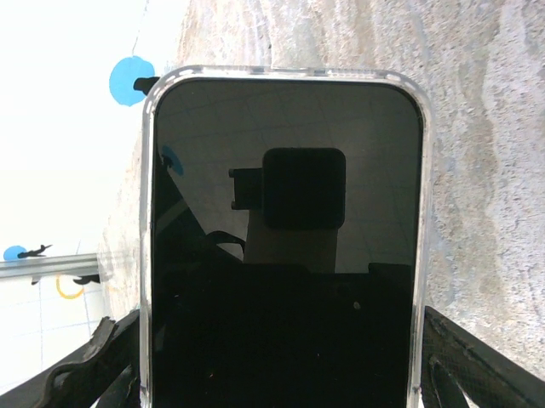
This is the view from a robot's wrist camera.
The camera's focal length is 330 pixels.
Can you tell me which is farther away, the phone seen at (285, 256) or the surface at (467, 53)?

the surface at (467, 53)

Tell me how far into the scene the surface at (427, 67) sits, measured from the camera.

16.9 cm

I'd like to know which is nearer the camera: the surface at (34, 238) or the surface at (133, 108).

the surface at (133, 108)

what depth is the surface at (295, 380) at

8.8 cm

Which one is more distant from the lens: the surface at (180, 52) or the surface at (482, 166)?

the surface at (180, 52)

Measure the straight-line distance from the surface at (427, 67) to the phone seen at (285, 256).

13.8 cm

